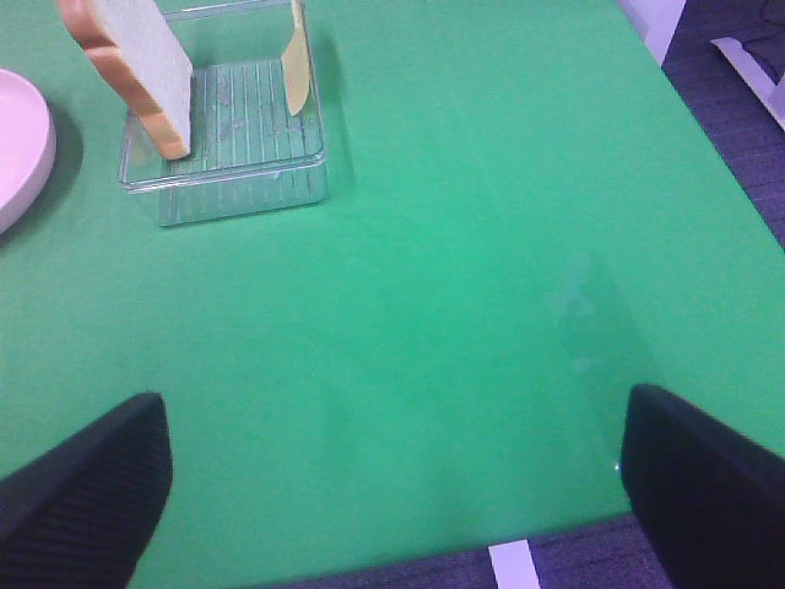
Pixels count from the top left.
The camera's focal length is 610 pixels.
gripper-frame offset to the bread slice:
left 6.4 inches; up 2.8 inches; forward 12.8 inches
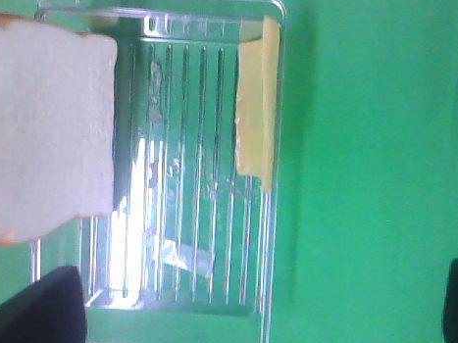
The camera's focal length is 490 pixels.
gripper-frame offset to the bread slice seen at (x=30, y=90):
left 4.0 inches; up 1.0 inches; forward 4.8 inches
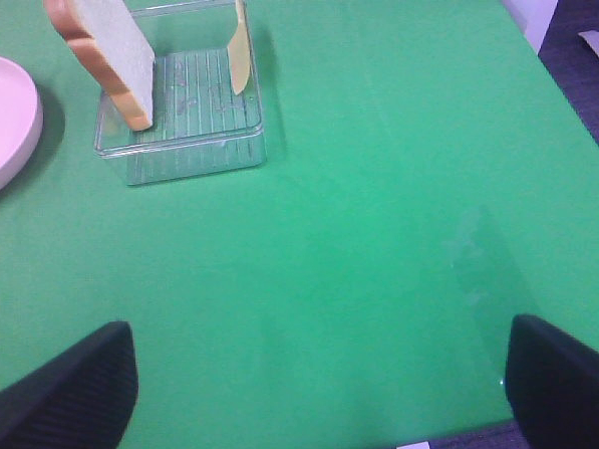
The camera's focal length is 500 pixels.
gripper-frame offset to the bread slice:
left 6.4 inches; up 2.8 inches; forward 12.8 inches
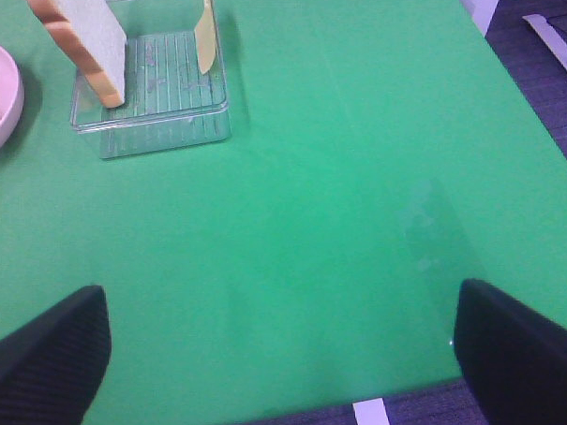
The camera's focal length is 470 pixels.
gripper-frame offset to the bread slice seen at (x=76, y=14):
left 6.4 inches; up 2.8 inches; forward 12.8 inches
